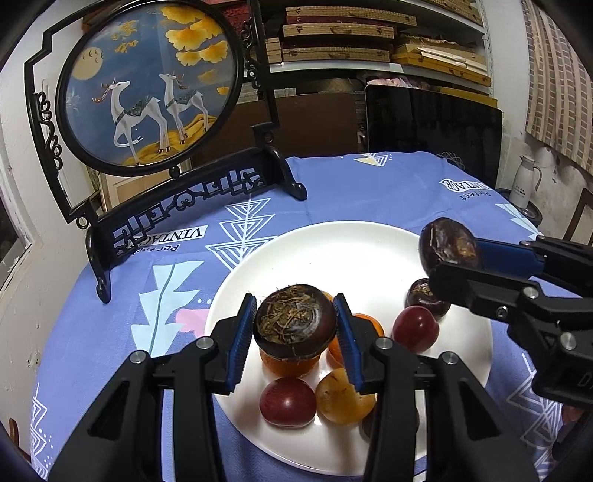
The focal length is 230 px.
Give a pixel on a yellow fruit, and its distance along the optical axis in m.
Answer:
(342,398), 0.117 m

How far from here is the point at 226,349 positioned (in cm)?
7.6

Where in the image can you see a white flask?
(525, 181)

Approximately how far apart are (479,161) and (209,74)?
55.86 inches

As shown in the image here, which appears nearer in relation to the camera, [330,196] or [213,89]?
[213,89]

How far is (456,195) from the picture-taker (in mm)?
350

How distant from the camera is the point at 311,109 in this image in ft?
3.076

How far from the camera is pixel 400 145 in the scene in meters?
0.969

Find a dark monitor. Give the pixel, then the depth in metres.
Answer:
[433,126], 0.891 metres

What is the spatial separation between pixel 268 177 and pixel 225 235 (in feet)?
0.511

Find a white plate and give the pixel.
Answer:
(333, 245)

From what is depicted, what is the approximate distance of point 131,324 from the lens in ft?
0.704

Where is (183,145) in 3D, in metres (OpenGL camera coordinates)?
(-0.174, 0.148, -0.301)

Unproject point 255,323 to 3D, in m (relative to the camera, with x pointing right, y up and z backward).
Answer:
(-0.020, -0.039, -0.103)

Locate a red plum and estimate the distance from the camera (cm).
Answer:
(287,400), 11.7 cm

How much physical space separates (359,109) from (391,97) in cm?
17.0

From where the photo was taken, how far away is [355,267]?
25.0 cm

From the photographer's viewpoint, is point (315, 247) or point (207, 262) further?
point (207, 262)

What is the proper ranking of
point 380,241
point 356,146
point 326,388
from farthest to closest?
point 356,146 > point 380,241 > point 326,388

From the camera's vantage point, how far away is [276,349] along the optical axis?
9.6 centimetres

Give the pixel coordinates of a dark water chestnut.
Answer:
(427, 298)

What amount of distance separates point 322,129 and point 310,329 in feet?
3.503

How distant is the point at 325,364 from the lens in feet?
0.551
